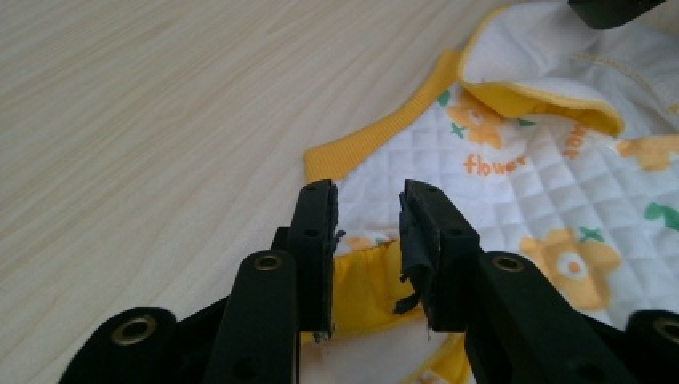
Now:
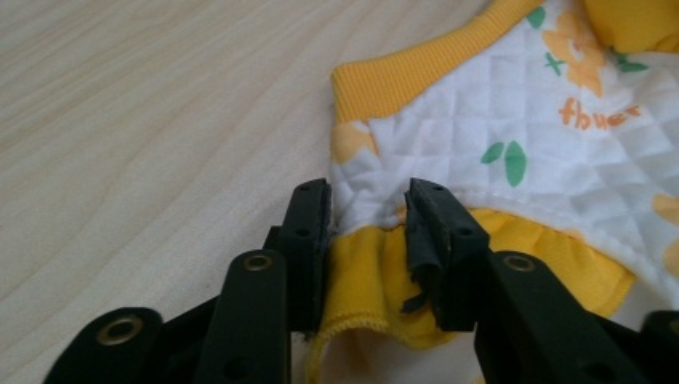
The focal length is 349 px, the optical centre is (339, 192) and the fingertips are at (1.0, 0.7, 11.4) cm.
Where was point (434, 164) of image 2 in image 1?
[377, 208]
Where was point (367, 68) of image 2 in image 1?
[329, 150]
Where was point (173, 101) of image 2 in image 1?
[190, 181]
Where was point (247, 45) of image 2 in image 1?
[242, 133]
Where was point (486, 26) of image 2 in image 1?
[410, 108]
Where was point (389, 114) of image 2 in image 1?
[341, 177]
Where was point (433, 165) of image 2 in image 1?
[376, 209]
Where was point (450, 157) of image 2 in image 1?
[388, 202]
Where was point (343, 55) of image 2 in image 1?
[313, 137]
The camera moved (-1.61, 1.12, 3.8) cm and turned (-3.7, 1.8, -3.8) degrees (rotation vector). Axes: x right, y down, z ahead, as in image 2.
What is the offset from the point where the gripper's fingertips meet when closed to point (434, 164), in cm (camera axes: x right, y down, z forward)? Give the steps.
Same point in image 1: (377, 208)
Lens distortion: small
Without the rotation = (377, 208) rotated by (3.7, -1.8, 3.8) degrees = (366, 188)
Disparity in x = 366 - 434 = -68 px
Pixels from centre = 366 - 339 = 27 px
Depth = (focal length * move right - pixels from centre * move ahead) / disparity = (349 * (-1.61) - 27 * 3.8) / (-68) = (-561.89 - 102.6) / (-68) = -664.49 / (-68) = 9.8 cm
Right of the camera = (x - centre x) * depth / focal length = (434 - 339) * 9.8 / 349 = 2.7 cm
Down from the camera = (y - centre y) * depth / focal length = (164 - 192) * 9.8 / 349 = -0.8 cm
Offset = (right, down, depth) - fingertips = (2.7, -0.8, 9.8) - (1.0, 0.7, 11.4) = (1.7, -1.5, -1.6) cm
If I closed now, would that point be between the fingertips? no
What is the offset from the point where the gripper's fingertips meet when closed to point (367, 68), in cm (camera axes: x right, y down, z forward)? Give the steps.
Same point in image 1: (329, 150)
Lens distortion: small
Without the rotation = (329, 150) rotated by (3.7, -1.8, 3.8) degrees = (321, 126)
Disparity in y = 126 - 68 = 58 px
Pixels from centre = 126 - 192 = -66 px
Depth = (focal length * move down - pixels from centre * move ahead) / disparity = (349 * 1.12 - (-66) * 3.8) / 58 = (390.88 - (-250.8)) / 58 = 641.68 / 58 = 11.1 cm
Right of the camera = (x - centre x) * depth / focal length = (367 - 339) * 11.1 / 349 = 0.9 cm
Down from the camera = (y - centre y) * depth / focal length = (68 - 192) * 11.1 / 349 = -3.9 cm
Offset = (right, down, depth) - fingertips = (0.9, -3.9, 11.1) - (1.0, 0.7, 11.4) = (-0.1, -4.6, -0.3) cm
If I closed now, would that point be between the fingertips? no
